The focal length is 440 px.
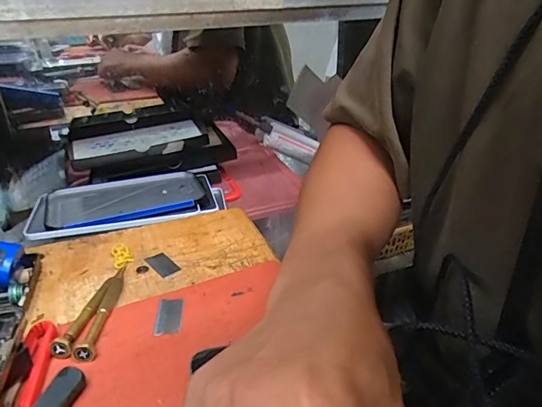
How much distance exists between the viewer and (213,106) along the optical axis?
0.673 m

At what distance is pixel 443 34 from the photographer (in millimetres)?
277

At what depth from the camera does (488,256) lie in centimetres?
28.2

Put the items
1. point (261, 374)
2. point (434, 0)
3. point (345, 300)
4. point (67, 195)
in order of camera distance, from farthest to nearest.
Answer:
point (67, 195), point (434, 0), point (345, 300), point (261, 374)

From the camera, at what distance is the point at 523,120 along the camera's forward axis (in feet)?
0.793

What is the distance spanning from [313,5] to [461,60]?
19.4cm

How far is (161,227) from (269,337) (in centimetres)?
28.5

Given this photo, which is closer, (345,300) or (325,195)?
(345,300)

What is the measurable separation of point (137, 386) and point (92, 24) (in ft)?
0.948

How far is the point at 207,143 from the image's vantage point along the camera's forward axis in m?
0.585

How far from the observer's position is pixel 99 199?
52.0 cm

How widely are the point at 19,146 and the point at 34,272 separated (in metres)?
0.522

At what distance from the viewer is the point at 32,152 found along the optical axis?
81.2cm

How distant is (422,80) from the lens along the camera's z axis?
30.2 centimetres

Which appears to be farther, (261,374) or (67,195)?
(67,195)

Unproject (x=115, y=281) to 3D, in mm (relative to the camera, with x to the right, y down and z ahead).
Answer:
(-127, 64, 358)

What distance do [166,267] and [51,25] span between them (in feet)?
0.731

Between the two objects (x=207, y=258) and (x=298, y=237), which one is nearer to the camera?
(x=298, y=237)

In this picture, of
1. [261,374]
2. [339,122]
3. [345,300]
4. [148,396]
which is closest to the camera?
[261,374]

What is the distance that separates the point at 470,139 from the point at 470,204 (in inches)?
1.72

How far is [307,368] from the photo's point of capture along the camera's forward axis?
0.544ft

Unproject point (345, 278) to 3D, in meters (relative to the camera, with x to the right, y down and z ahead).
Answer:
(0.039, 0.039, 0.227)

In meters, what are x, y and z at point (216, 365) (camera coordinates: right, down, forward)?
(-0.024, 0.072, 0.193)
